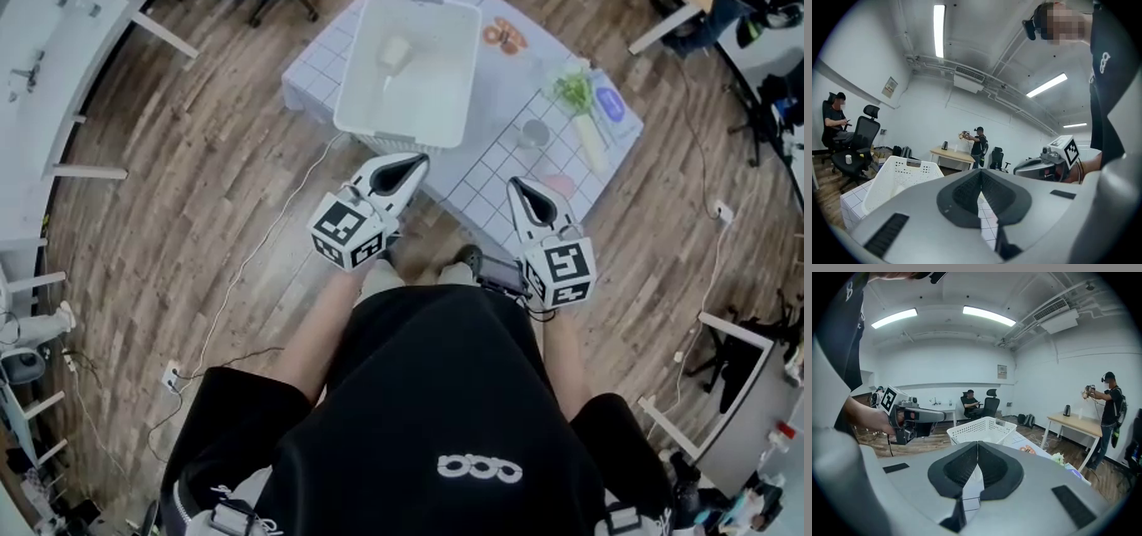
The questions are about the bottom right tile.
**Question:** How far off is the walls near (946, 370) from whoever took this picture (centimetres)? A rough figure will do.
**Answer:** 242 centimetres

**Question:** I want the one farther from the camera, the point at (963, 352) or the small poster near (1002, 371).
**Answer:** the small poster near (1002, 371)

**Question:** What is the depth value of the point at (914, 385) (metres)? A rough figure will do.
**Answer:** 2.25 metres

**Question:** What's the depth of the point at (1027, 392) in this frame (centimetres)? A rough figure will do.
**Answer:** 263 centimetres

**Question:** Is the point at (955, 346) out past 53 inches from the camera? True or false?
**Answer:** true

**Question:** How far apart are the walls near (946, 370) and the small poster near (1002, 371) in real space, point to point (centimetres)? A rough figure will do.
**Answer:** 216 centimetres

